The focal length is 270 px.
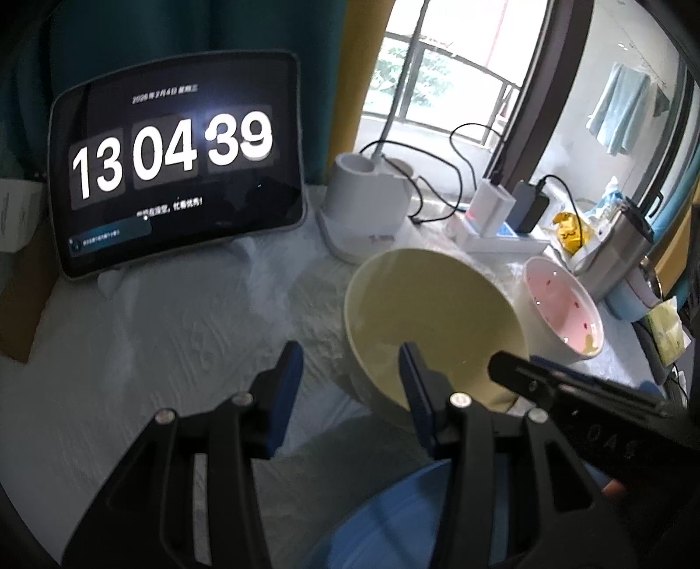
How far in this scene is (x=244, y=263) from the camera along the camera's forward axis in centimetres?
21.7

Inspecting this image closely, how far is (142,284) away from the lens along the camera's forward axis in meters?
0.177

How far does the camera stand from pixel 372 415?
15.8 cm

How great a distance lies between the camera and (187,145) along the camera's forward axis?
169 mm

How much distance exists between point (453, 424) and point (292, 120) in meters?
0.247

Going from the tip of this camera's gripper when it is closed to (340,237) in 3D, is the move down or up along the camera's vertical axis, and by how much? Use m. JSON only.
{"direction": "up", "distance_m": 0.077}

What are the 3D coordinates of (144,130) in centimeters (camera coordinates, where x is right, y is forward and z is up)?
(-16.6, 14.3, 12.4)

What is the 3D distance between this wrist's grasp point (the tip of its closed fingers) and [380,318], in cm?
5.6

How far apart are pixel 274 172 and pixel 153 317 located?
0.518ft

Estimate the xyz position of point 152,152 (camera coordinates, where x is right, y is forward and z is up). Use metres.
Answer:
(-0.158, 0.156, 0.105)

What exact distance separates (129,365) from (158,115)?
0.638ft

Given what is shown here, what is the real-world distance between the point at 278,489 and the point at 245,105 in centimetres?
28.0

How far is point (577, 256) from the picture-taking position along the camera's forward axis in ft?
0.930

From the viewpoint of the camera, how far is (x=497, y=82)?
4.543 feet

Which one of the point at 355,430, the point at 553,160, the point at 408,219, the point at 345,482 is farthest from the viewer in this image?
the point at 553,160

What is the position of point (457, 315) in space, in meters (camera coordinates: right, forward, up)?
(0.081, 0.185, -0.024)

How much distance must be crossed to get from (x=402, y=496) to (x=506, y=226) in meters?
0.347

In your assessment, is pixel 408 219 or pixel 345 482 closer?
pixel 345 482

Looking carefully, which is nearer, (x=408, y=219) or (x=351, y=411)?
(x=351, y=411)

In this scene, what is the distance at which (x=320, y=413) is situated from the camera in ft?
0.501

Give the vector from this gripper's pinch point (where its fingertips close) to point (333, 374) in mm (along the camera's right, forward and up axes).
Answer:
(-10, 42, -26)

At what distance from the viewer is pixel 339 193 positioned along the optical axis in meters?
0.245

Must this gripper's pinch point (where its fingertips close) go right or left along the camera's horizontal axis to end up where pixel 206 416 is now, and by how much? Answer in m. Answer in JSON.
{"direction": "left", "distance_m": 0.047}

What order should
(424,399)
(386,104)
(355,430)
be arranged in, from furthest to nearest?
(386,104) → (355,430) → (424,399)

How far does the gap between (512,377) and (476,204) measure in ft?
0.768

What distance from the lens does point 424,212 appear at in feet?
1.071
